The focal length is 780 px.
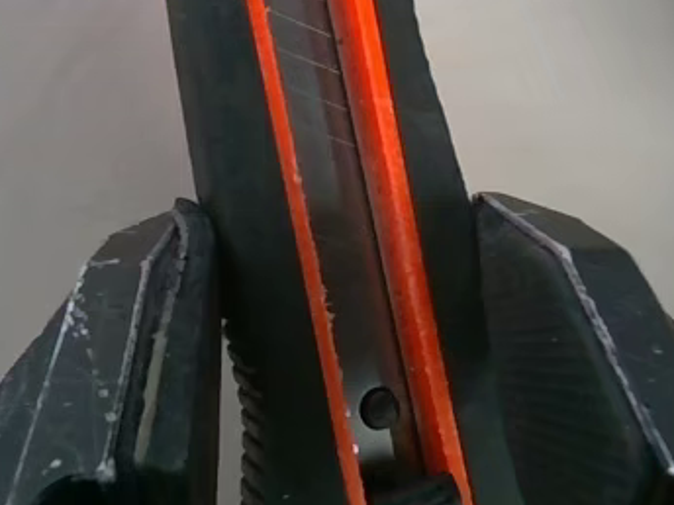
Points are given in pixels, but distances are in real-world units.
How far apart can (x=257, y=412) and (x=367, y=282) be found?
0.073 ft

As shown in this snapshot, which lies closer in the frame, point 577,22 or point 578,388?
point 578,388

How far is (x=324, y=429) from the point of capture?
0.091 metres

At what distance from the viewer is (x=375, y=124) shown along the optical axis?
3.88 inches

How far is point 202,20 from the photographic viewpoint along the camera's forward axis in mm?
97

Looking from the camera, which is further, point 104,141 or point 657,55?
point 657,55

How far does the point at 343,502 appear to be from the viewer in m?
0.091

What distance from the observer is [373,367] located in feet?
0.328

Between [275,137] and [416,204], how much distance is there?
2.0cm

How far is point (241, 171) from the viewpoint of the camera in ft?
0.305

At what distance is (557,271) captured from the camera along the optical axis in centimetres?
7.5

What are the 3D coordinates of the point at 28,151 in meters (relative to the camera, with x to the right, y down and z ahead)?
(-0.044, -0.014, 0.106)

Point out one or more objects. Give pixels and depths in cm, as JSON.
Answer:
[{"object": "knife", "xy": [314, 214], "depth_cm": 9.9}]

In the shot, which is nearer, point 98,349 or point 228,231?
point 98,349

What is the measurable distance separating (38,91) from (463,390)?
0.231ft

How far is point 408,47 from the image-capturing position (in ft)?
0.331

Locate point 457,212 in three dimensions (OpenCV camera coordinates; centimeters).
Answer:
(1.5, -0.5, 10.0)

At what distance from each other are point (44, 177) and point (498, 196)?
6.1 cm
